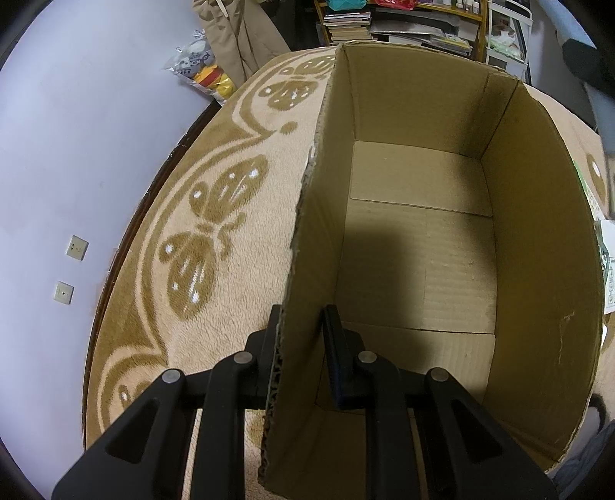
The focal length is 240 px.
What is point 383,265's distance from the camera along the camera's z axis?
17.3 cm

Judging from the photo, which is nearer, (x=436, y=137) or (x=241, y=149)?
(x=436, y=137)

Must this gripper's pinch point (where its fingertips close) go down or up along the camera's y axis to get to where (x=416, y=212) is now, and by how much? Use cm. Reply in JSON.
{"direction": "up", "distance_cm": 6.7}

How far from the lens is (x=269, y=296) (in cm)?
19.5

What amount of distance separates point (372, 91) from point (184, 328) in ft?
0.901

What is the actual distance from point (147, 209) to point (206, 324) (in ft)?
3.252

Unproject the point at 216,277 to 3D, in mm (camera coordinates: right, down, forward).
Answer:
(-84, 25, 218)

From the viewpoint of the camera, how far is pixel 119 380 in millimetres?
211

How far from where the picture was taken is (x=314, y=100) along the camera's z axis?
0.276 meters

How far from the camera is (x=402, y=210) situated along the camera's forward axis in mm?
183

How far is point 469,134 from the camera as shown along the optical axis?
156 mm

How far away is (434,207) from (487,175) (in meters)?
0.073

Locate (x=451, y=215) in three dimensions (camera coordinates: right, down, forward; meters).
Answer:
(0.124, -0.030, 0.171)

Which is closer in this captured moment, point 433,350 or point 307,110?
point 433,350

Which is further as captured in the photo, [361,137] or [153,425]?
[361,137]

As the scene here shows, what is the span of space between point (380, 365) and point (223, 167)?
283mm

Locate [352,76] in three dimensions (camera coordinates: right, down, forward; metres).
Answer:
(0.036, -0.131, 0.140)

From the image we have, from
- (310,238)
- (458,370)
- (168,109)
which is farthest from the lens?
(168,109)

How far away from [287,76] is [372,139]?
0.255m

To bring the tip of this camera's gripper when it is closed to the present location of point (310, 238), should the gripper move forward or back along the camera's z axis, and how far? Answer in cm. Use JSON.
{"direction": "back", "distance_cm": 4.4}

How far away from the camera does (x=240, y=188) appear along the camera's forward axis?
252 millimetres

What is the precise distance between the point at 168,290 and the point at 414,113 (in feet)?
0.996

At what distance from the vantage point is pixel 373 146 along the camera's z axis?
0.688 ft

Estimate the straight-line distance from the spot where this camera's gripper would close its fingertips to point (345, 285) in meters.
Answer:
0.055

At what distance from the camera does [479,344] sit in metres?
0.134

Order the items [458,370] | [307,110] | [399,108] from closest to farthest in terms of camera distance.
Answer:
[458,370], [399,108], [307,110]

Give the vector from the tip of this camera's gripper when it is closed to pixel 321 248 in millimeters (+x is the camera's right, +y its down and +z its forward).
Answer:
(8, -36, -26)
